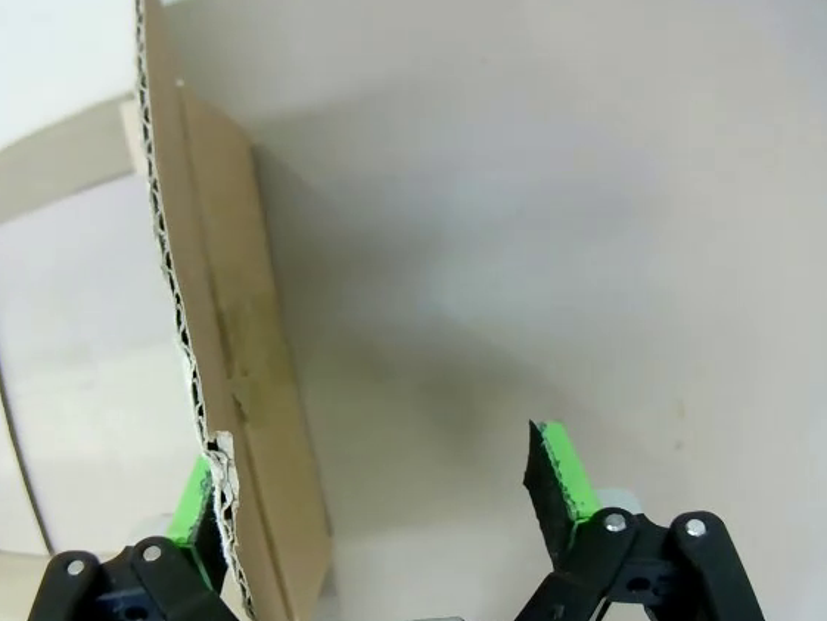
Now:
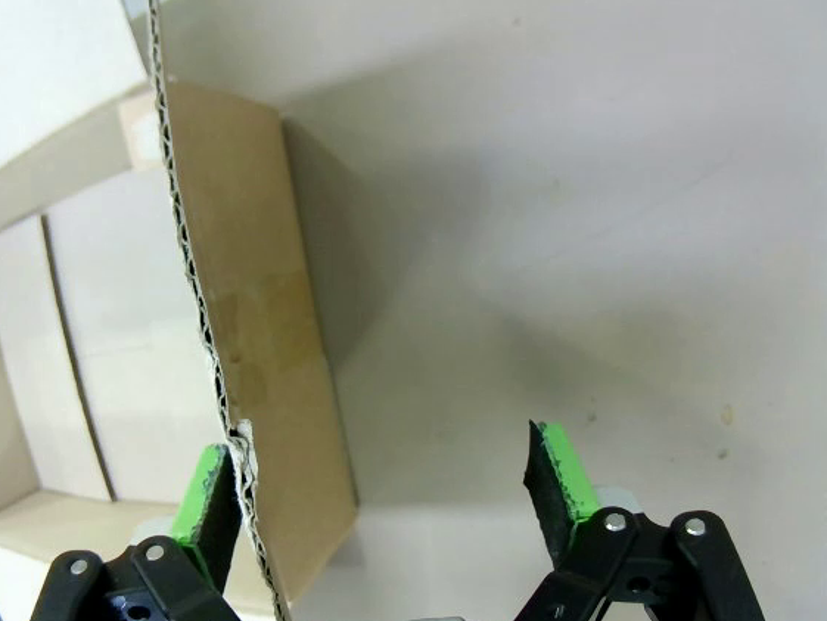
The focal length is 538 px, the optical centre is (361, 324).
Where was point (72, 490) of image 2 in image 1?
[2, 546]
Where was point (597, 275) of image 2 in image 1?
[558, 292]
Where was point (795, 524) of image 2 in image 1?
[745, 504]
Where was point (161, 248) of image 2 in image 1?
[112, 272]
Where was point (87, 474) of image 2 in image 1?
[20, 526]
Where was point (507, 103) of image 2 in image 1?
[474, 137]
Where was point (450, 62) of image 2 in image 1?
[420, 97]
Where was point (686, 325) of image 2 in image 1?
[637, 333]
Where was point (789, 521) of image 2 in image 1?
[740, 502]
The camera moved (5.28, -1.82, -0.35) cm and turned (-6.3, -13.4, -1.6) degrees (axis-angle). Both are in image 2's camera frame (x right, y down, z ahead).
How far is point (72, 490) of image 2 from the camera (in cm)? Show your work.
Same point in image 1: (2, 546)
Lens distortion: too large to triangulate
Depth by eye ≈ 42.4 cm
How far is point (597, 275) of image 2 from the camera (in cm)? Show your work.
Same point in image 1: (558, 292)
Lens distortion: too large to triangulate
Depth by eye ≈ 24.8 cm
